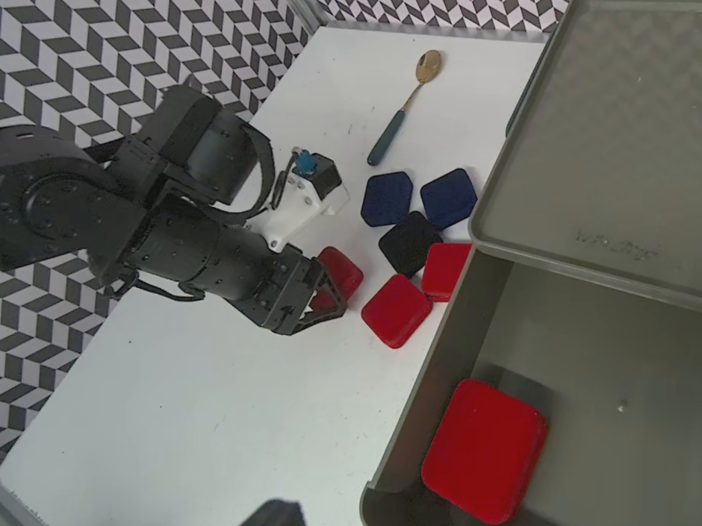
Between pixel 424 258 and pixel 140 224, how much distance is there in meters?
0.259

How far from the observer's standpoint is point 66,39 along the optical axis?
26.25 inches

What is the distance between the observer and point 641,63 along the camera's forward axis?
0.256 m

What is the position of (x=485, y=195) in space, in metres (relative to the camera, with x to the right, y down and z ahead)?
(0.077, -0.035, 0.272)

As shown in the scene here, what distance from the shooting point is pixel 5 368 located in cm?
72.5

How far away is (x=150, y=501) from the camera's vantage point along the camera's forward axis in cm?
57.2

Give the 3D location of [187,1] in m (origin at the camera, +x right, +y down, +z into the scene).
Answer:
(-0.206, -0.330, 0.734)

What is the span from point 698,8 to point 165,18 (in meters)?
0.663

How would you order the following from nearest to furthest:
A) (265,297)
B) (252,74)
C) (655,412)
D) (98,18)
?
(655,412) → (265,297) → (98,18) → (252,74)

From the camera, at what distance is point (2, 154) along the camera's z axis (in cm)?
34.5

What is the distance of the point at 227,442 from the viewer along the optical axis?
1.824ft

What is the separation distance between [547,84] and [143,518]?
53.0cm

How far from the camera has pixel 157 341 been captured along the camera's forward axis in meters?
0.672

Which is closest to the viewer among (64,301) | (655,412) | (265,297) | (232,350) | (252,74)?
(655,412)

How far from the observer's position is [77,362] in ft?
2.364

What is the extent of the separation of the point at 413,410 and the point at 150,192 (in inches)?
9.26

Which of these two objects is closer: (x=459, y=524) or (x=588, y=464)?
(x=588, y=464)

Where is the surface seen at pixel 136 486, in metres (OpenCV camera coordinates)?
(-0.197, 0.204, 0.588)

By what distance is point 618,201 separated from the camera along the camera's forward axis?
0.232 meters

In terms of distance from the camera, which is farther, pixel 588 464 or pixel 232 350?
pixel 232 350

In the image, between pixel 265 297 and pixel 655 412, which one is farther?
pixel 265 297

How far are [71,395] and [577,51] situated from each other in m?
0.663

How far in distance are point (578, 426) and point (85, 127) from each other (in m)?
0.665
